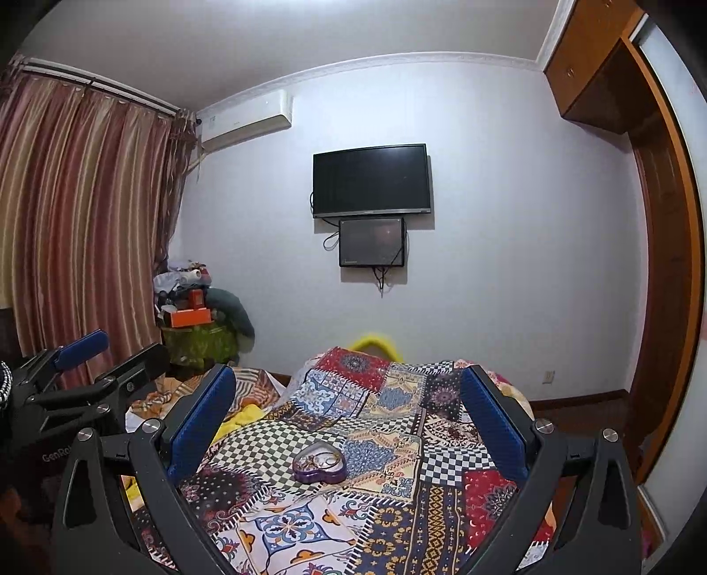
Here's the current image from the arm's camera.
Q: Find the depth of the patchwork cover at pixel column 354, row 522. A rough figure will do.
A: 0.29 metres from the camera.
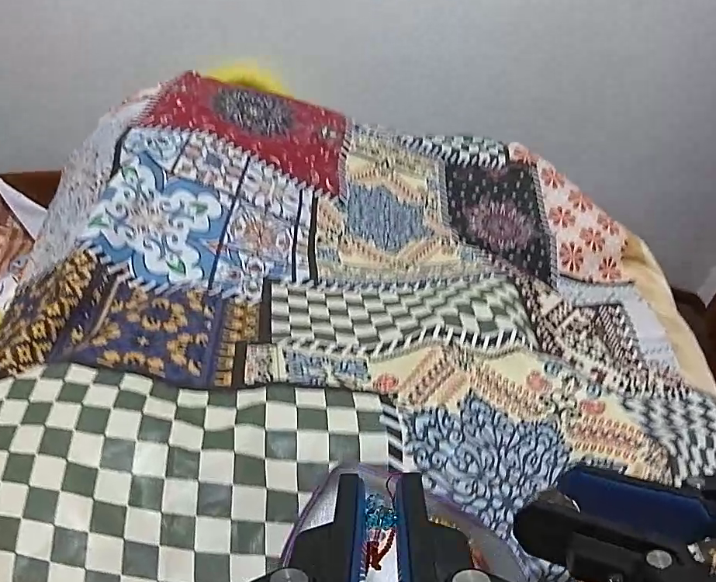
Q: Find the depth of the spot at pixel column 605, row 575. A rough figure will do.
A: 0.09 metres from the camera.
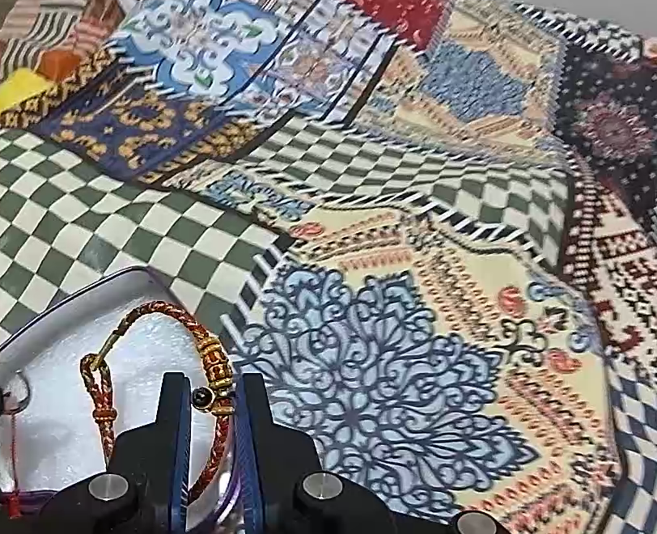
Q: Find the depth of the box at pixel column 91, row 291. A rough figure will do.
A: 0.17 metres from the camera.
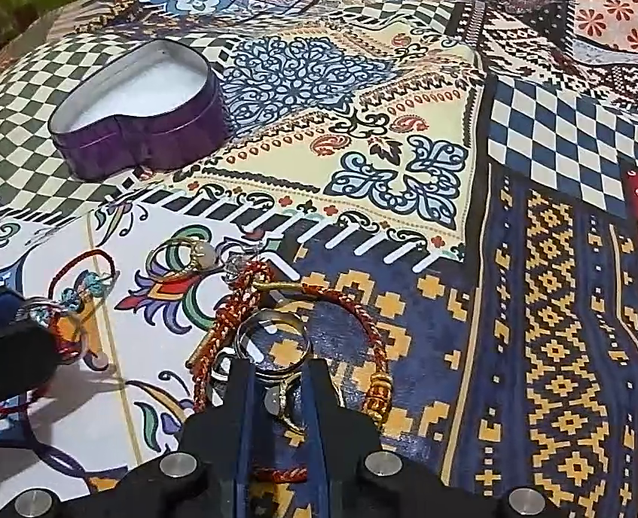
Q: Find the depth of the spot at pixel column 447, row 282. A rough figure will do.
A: 0.15 metres from the camera.
